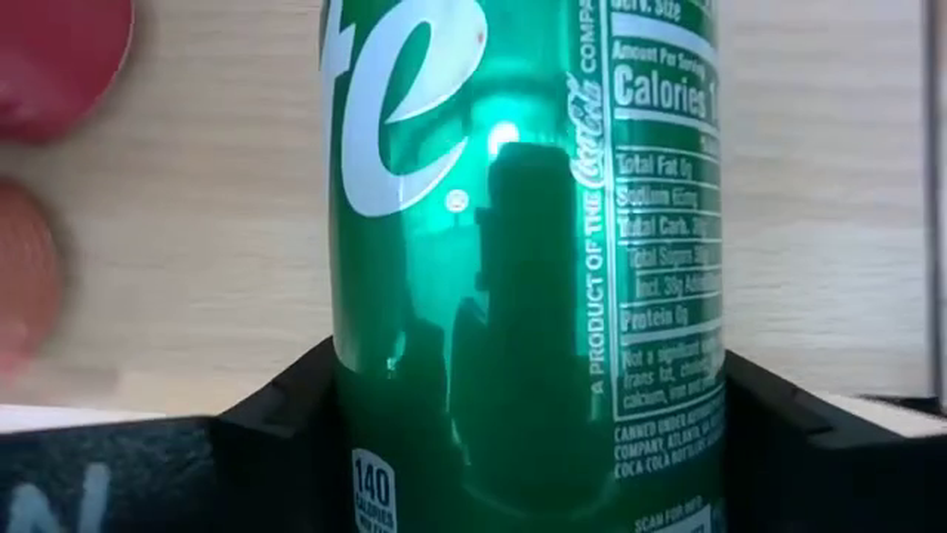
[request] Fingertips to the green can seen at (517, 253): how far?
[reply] That's about 0.053 m.
